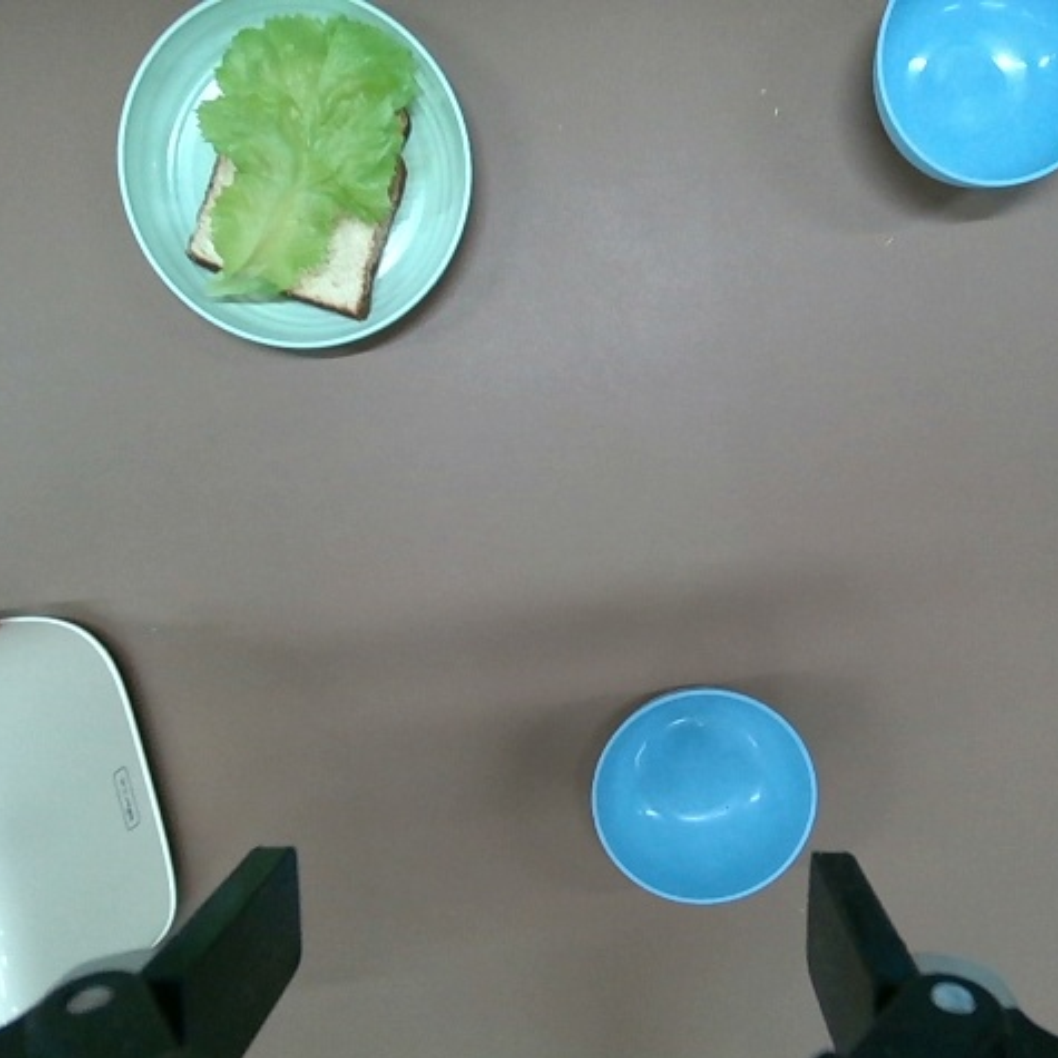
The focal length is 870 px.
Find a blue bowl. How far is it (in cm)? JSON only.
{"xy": [707, 789], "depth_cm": 56.0}
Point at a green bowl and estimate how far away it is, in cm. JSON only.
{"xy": [163, 154], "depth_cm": 49.2}
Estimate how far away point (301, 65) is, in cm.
46.5
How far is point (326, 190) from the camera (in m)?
0.48
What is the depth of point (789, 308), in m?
0.52
